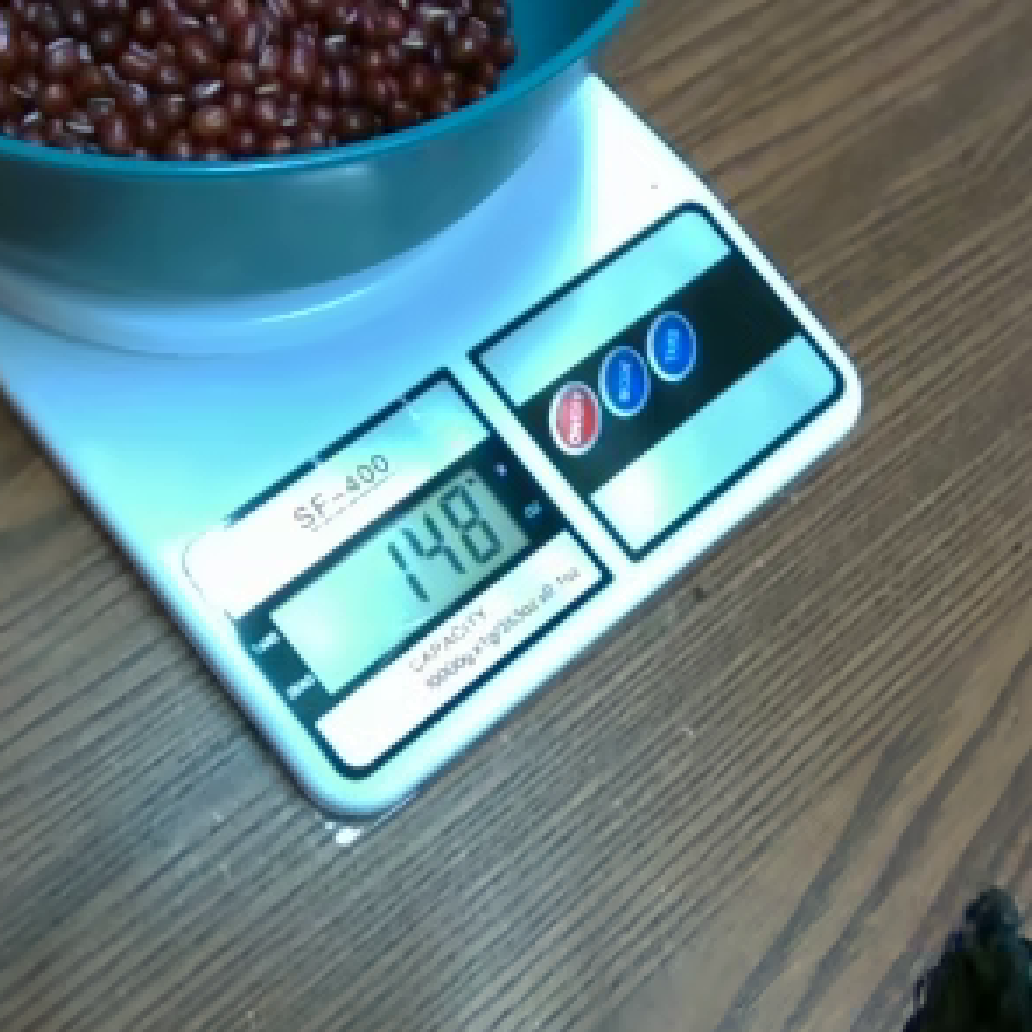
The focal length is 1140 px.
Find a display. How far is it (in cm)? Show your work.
Pixel: (439, 550)
Edge pixels: (297, 655), (502, 502)
Size in the image = √((502 - 297)² + (655 - 502)²) = 256 px
Actual size ≈ 5.2 cm
Distance = focal length × actual size / size in the image = 1140 × 5.2 / 256 = 23.2 cm
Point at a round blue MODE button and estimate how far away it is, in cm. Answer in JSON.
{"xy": [669, 330], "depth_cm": 24.6}
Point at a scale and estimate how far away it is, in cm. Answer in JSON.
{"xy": [407, 463], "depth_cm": 22.9}
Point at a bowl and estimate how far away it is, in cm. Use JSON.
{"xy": [148, 229], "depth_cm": 16.9}
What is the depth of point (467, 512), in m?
0.23
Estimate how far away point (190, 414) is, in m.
0.23
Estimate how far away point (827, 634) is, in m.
0.25
